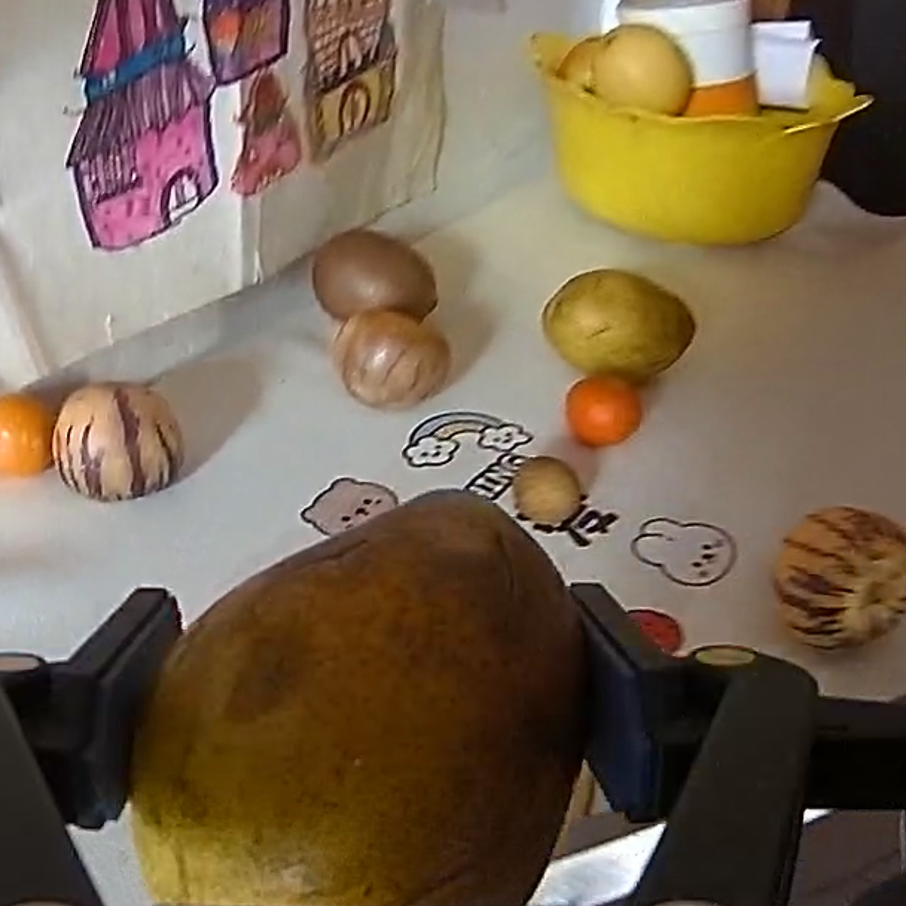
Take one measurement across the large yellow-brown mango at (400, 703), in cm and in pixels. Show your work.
True size: about 4.9 cm
Opposite edges: (146, 703), (589, 703)
Apparent size = 589 - 146 = 443 px
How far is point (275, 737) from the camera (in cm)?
10.4
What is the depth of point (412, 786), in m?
0.10
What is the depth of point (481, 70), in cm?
68.5
